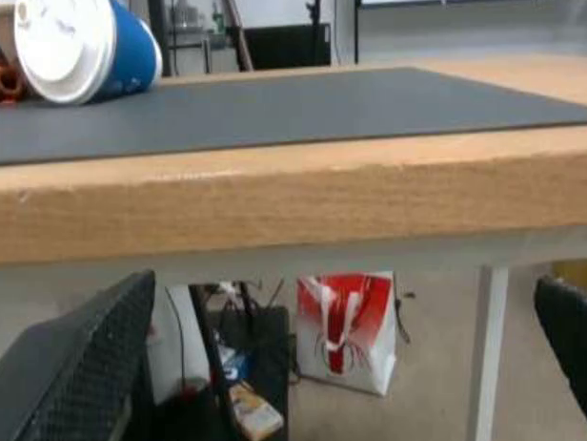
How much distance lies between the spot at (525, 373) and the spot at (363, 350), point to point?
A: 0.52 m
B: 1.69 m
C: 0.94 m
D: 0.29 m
A
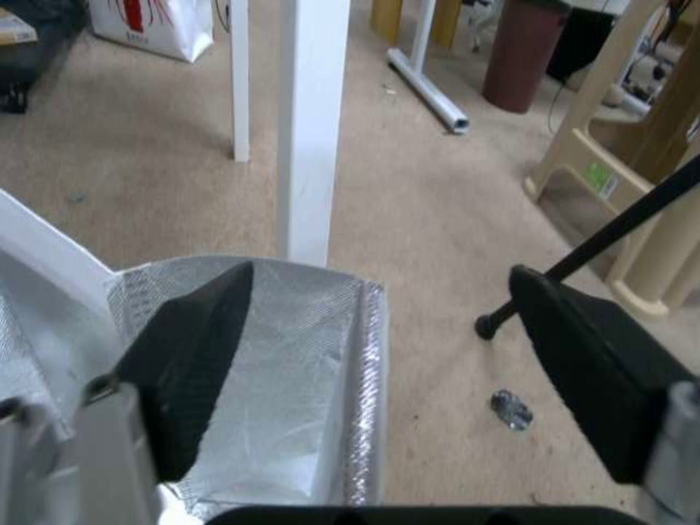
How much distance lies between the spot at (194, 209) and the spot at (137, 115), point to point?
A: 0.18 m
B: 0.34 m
B
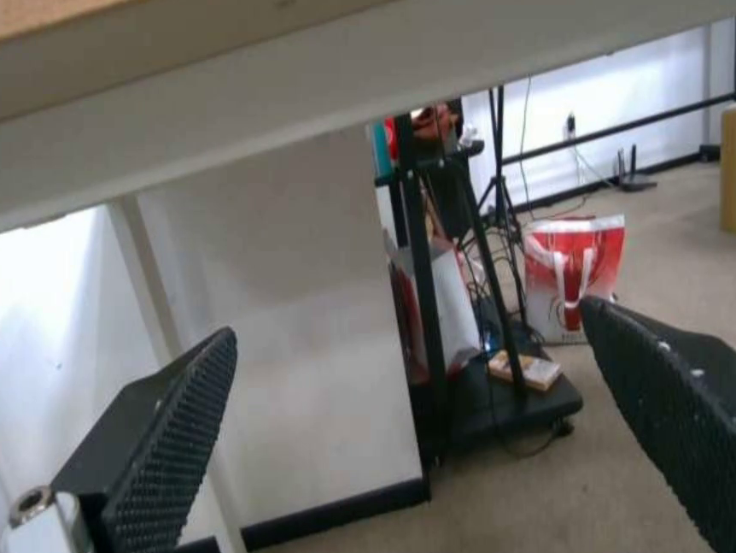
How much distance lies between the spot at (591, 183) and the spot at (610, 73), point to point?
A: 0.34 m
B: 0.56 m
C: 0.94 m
B
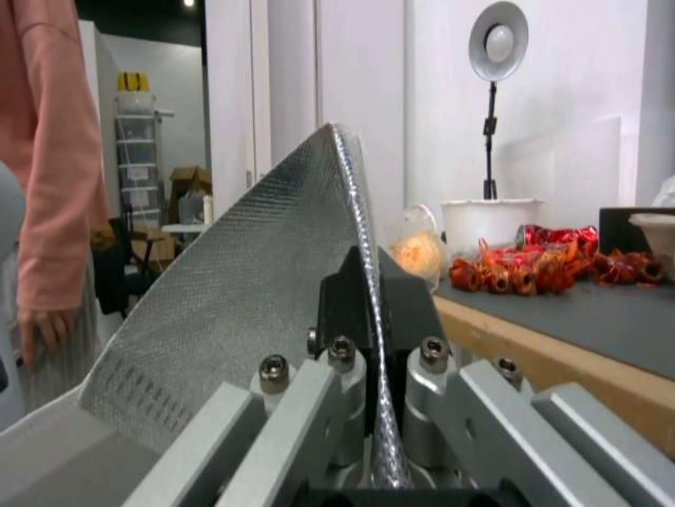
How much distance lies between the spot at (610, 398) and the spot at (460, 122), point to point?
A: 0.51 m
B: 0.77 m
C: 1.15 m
C
